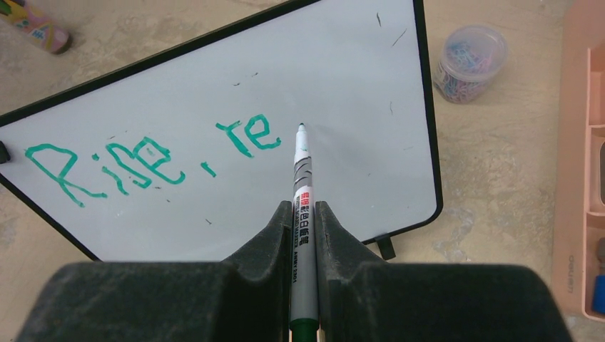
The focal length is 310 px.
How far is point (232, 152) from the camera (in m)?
0.219
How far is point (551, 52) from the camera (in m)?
0.338
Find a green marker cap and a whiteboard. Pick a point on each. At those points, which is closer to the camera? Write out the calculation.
Green marker cap: at (303, 325), depth ~ 8.8 cm
Whiteboard: at (163, 142), depth ~ 20.8 cm
Compare the depths: 8.8 < 20.8
Answer: green marker cap
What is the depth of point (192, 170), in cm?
22.3
